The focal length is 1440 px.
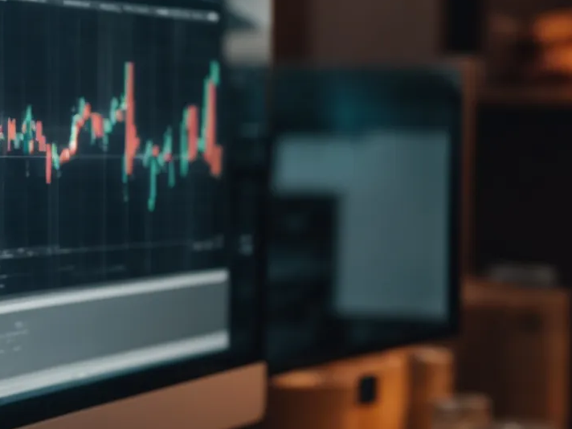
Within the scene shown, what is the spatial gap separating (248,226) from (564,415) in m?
0.73

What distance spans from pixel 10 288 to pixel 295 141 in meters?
0.89

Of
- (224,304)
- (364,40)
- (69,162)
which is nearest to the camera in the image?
(69,162)

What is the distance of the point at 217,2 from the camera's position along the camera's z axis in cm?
139

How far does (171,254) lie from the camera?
4.40 ft

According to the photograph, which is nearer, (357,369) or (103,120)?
(103,120)

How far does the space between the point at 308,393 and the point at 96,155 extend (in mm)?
554

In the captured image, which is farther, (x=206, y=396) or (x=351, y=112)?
(x=351, y=112)

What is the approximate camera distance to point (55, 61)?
118cm

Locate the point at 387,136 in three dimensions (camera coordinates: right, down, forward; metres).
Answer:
(0.14, -0.11, 1.97)

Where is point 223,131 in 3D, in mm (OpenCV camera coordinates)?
(-60, -80, 1418)

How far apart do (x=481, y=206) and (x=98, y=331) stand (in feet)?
5.56

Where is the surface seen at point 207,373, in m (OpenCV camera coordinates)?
(-0.08, 0.15, 1.39)

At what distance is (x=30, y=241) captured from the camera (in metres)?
1.16

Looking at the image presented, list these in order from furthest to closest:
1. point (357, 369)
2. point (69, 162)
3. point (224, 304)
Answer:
point (357, 369) → point (224, 304) → point (69, 162)

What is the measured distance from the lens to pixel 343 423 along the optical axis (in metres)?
1.70

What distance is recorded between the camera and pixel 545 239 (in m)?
2.83

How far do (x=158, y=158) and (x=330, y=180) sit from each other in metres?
0.68

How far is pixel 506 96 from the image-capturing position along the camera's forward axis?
2656mm

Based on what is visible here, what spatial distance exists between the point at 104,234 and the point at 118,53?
6.1 inches

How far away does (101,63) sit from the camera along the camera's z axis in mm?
1237

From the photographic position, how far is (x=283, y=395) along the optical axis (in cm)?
169
